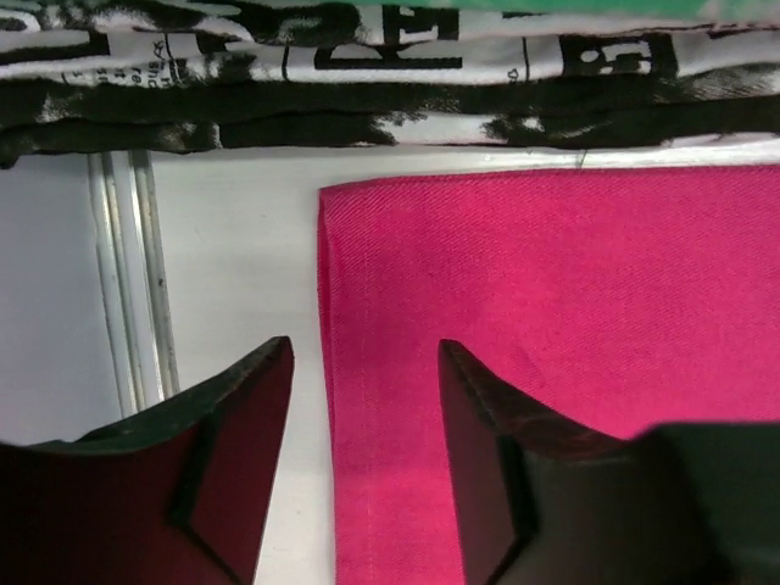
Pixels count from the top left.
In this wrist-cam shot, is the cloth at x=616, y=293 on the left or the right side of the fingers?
right

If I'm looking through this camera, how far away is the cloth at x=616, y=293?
178 mm

